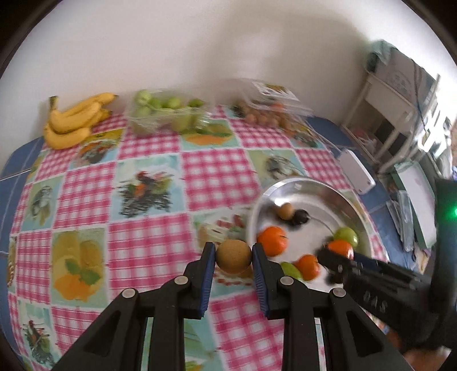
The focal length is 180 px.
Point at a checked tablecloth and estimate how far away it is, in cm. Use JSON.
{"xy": [143, 245], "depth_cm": 20.4}
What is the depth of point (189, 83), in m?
0.368
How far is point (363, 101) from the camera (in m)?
0.465
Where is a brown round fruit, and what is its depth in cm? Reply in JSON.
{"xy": [233, 256], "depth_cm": 11.5}
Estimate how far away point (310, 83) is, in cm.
42.9
